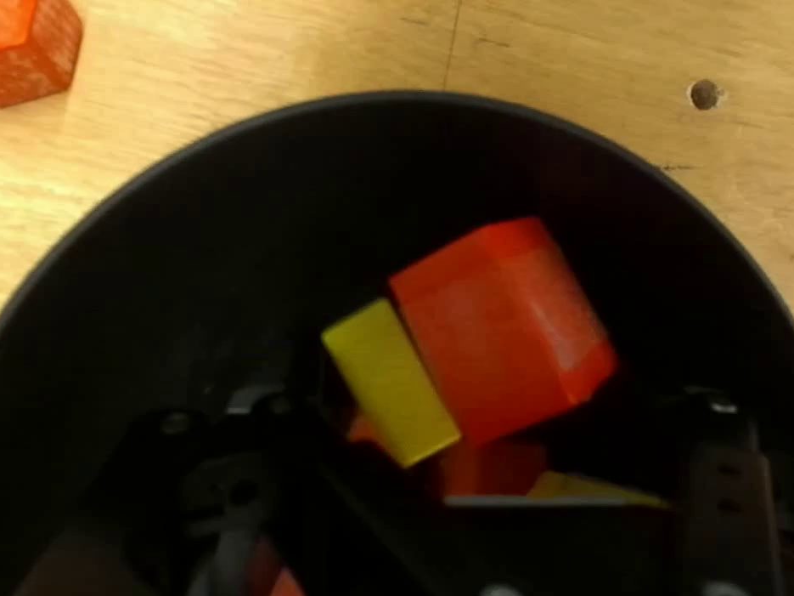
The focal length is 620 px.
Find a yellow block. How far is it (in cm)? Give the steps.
Location: (392, 382)
Edge pixels: (357, 403), (424, 367)
Size in pixels = sqrt((424 - 357)^2 + (403 - 367)^2) = 76 px
Real size: about 1.8 cm
Depth = focal length * real size / size in pixels = 620 * 1.8 / 76 = 14.7 cm
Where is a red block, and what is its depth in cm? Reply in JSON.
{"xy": [498, 340], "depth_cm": 12.8}
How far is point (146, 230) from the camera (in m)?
0.120
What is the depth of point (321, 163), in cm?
12.6
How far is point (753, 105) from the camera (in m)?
0.193
